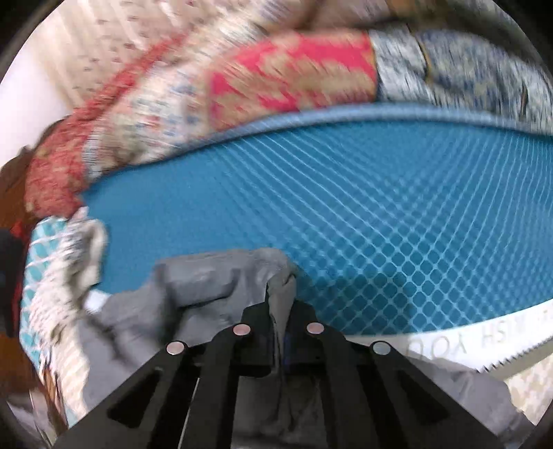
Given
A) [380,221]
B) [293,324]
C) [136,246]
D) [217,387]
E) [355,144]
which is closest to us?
[217,387]

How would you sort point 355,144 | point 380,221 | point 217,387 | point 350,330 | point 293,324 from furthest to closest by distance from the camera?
point 355,144 > point 380,221 > point 350,330 > point 293,324 > point 217,387

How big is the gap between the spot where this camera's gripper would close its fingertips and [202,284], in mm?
55

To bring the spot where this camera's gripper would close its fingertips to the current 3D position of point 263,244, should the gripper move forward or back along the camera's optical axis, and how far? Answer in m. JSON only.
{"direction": "forward", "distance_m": 0.062}

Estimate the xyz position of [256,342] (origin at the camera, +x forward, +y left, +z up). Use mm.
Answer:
(74, 8, -41)

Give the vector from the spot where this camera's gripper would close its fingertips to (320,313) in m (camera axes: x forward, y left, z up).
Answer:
(0.020, -0.030, -0.021)

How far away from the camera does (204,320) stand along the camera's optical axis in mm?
141

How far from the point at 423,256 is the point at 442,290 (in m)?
0.032

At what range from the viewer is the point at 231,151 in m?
0.275

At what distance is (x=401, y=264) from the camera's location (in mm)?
143

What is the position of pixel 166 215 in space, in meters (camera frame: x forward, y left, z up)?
(0.267, 0.155, 0.028)

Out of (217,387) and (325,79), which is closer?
(217,387)

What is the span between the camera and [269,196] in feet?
0.702

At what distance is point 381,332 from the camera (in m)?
0.126

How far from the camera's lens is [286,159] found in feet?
0.753

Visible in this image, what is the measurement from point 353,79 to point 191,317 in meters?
0.304

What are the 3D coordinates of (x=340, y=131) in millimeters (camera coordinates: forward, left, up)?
(221, -73, 122)

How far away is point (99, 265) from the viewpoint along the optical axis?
0.293m

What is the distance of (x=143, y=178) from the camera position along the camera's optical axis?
1.141ft

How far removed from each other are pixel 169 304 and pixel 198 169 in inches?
8.27

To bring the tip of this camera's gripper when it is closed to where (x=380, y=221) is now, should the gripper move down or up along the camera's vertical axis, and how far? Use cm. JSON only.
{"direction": "up", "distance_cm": 4.8}

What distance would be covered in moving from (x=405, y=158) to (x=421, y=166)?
0.065 ft

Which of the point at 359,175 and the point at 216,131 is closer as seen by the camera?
the point at 359,175

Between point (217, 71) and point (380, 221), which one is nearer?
point (380, 221)

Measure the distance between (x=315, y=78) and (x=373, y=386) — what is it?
293mm

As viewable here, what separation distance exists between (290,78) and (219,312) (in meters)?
0.273

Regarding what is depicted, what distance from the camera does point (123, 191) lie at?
366mm
